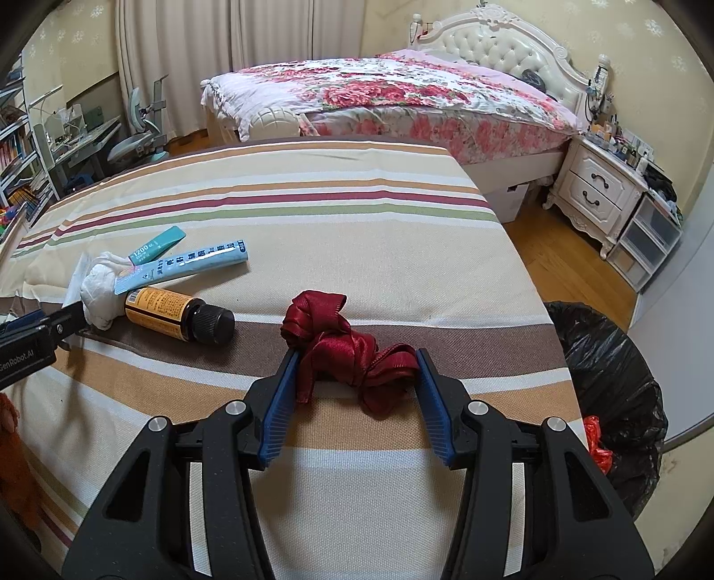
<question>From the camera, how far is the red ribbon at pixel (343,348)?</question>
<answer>0.106 m</answer>
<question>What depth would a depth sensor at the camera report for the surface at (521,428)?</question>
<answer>0.067 m</answer>
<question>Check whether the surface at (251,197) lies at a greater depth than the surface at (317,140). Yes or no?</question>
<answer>no</answer>
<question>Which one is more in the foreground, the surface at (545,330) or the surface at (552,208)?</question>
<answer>the surface at (545,330)</answer>
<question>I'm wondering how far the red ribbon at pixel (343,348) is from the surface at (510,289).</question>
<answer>0.114 m</answer>
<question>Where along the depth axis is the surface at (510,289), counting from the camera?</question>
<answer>0.154 m</answer>
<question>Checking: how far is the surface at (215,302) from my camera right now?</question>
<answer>0.143 m</answer>
